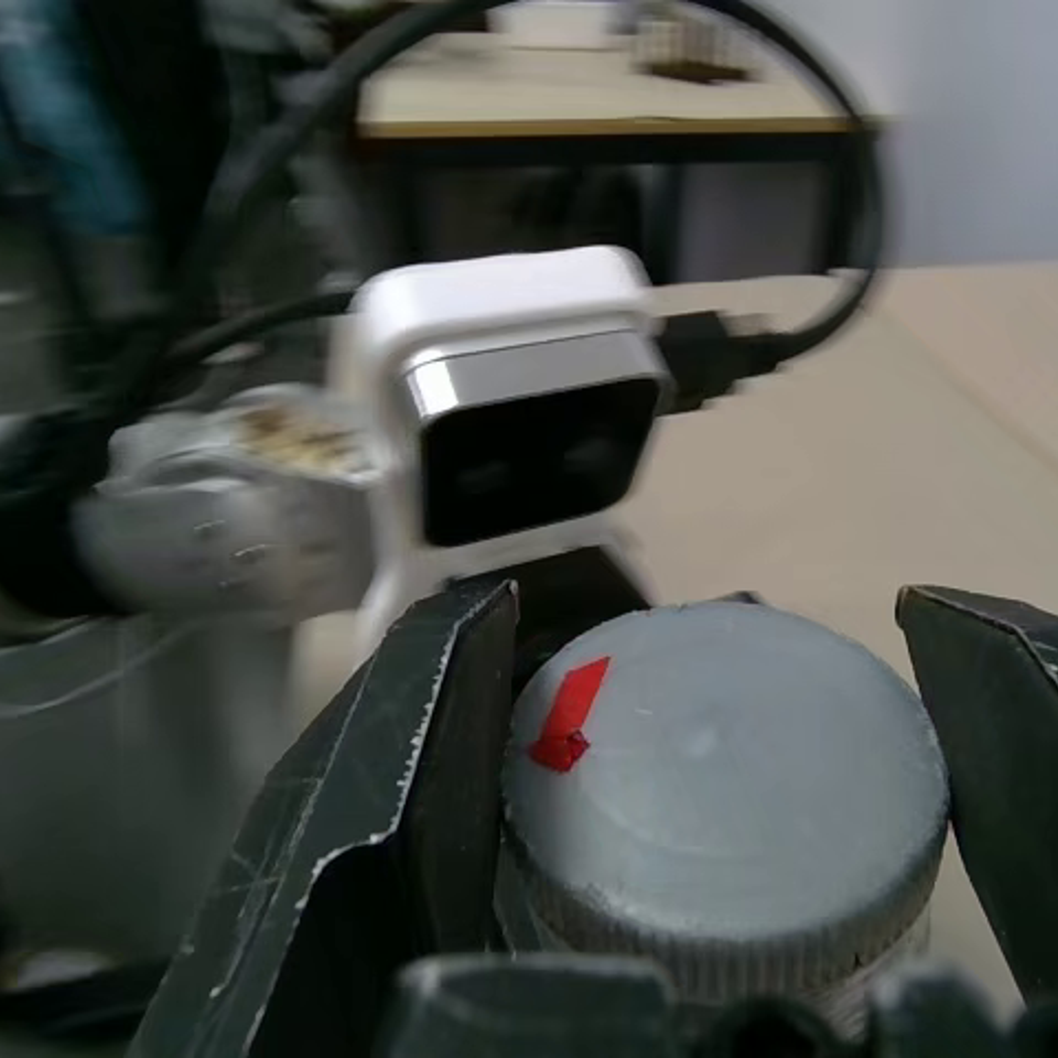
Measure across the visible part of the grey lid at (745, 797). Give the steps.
Real span ≈ 4.4 cm
Endpoints: (509, 824), (945, 775)
Span in the image = √((945 - 509)² + (824 - 775)²) = 439 px
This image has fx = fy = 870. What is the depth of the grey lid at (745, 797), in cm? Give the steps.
Depth = focal length × real span / span in the image = 870 × 4.4 / 439 = 8.7 cm
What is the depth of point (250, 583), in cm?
23.6
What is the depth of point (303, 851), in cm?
5.8
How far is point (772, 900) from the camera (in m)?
0.076
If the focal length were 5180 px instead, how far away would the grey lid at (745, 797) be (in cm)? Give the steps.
Depth = focal length × real span / span in the image = 5180 × 4.4 / 439 = 51.9 cm
